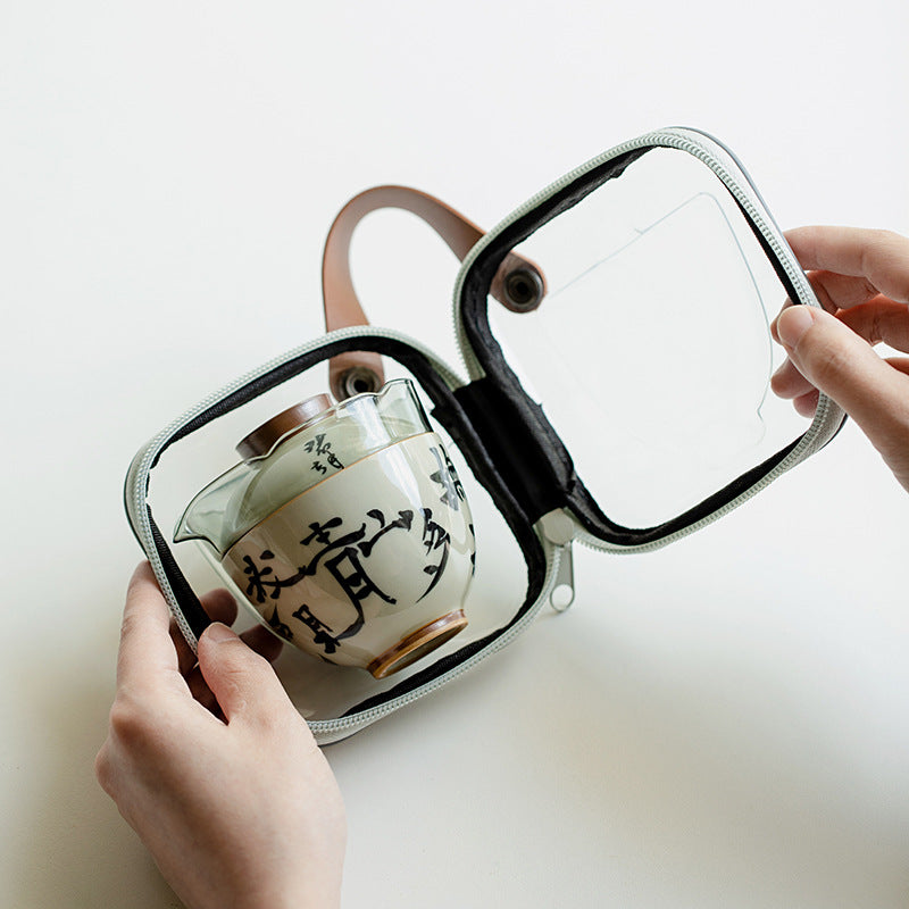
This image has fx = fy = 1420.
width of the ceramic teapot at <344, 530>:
3 inches
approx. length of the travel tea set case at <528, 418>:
10 inches
